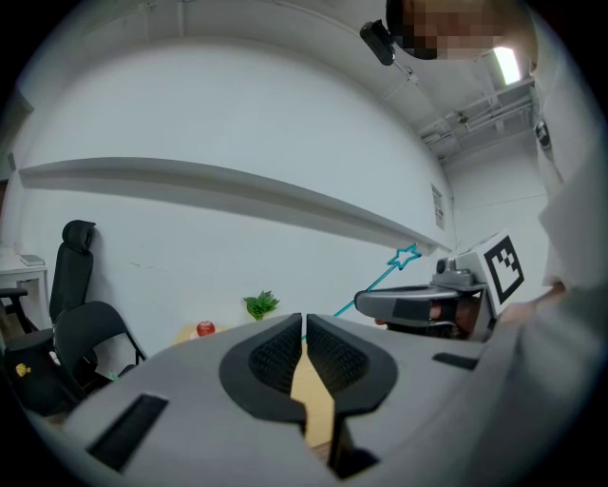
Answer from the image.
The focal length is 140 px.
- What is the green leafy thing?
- It looks like a small plant.
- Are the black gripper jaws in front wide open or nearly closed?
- Nearly closed
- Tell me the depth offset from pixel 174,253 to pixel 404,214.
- Roughly 18.8 inches
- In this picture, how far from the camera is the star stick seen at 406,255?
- Roughly 51.1 inches
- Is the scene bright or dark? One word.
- Bright
